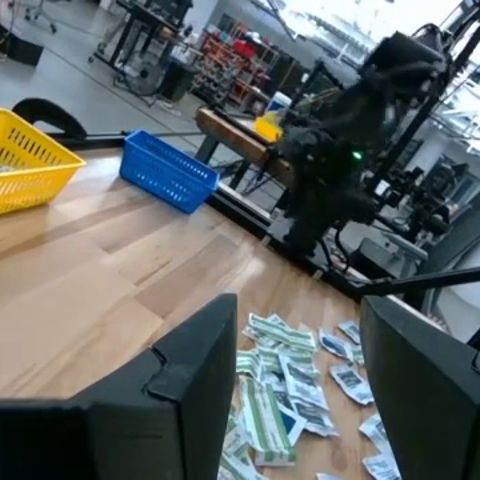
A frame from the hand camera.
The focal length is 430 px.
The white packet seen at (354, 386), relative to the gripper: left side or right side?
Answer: right
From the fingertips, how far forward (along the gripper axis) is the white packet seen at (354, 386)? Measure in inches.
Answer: 12.3
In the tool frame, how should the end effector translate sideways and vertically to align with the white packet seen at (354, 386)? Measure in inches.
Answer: right 3.8, down 10.5
